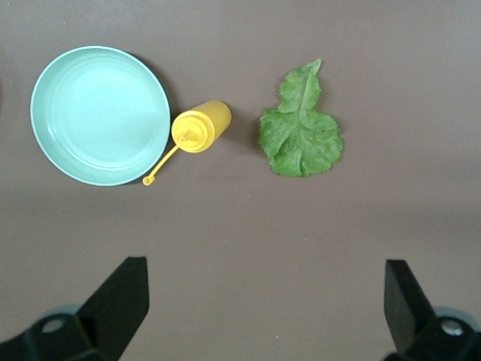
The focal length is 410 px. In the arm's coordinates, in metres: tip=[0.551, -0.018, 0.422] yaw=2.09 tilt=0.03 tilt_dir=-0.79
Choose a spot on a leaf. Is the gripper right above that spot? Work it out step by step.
Leaf: pixel (302, 143)
Going straight down, the gripper lands at: (294, 128)
Error right in the image ≈ 0.010 m
Error up in the image ≈ -0.022 m
Image right, in the arm's axes = (cos(yaw), sin(yaw)) = (cos(2.09), sin(2.09)) = (-0.496, 0.868)
Image up, in the arm's axes = (-sin(yaw), cos(yaw)) = (-0.868, -0.496)
Move = error right * image right + error up * image up = 0.010 * (-0.496, 0.868) + (-0.022) * (-0.868, -0.496) = (0.014, 0.020) m
New position = tip + move = (0.551, -0.018) + (0.014, 0.020) = (0.565, 0.002) m
Distance to move = sqrt(0.014^2 + 0.020^2) = 0.024 m
Lined up (within 0.02 m)? 0.024 >= 0.02, so no
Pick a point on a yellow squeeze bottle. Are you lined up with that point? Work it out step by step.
Yellow squeeze bottle: pixel (200, 125)
Going straight down, the gripper lands at: (294, 128)
Error right in the image ≈ -0.096 m
Error up in the image ≈ 0.023 m
Image right, in the arm's axes = (cos(yaw), sin(yaw)) = (cos(2.09), sin(2.09)) = (-0.496, 0.868)
Image up, in the arm's axes = (-sin(yaw), cos(yaw)) = (-0.868, -0.496)
Move = error right * image right + error up * image up = -0.096 * (-0.496, 0.868) + 0.023 * (-0.868, -0.496) = (0.028, -0.095) m
New position = tip + move = (0.551, -0.018) + (0.028, -0.095) = (0.579, -0.113) m
Distance to move = sqrt(0.028^2 + (-0.095)^2) = 0.099 m
Lined up (within 0.02 m)? 0.099 >= 0.02, so no
